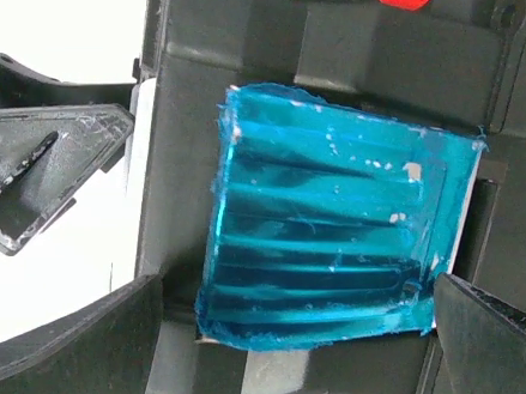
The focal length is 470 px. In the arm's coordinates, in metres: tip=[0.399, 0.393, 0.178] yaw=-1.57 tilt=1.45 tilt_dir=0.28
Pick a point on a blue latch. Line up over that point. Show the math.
Blue latch: at (331, 232)
Spot straight below the gripper: (296, 282)
Gap right in the picture ~ 0.016 m
Gap up in the picture ~ 0.012 m
Picture right, in the arm's axes = (cos(yaw), sin(yaw)) = (cos(-1.57), sin(-1.57)) = (0.001, -1.000)
Picture up, in the arm's axes = (-sin(yaw), cos(yaw)) = (1.000, 0.001)
Move = gap right * picture right + gap up * picture up = 0.016 * (0.001, -1.000) + 0.012 * (1.000, 0.001) = (0.012, -0.016) m
New position = tip + move = (0.399, 0.393) + (0.012, -0.016) = (0.411, 0.377) m
Length of the move = sqrt(0.012**2 + (-0.016)**2) = 0.02000 m
Lined up to begin with (within 0.02 m)? 0.02000 >= 0.02, so no
